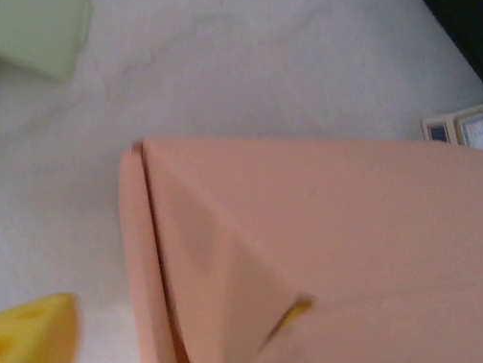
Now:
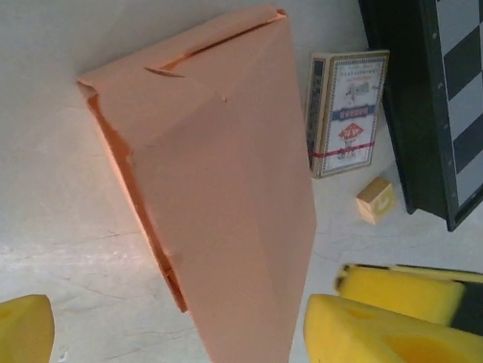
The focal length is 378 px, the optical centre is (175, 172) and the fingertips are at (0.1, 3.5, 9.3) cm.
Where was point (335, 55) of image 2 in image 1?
[457, 114]
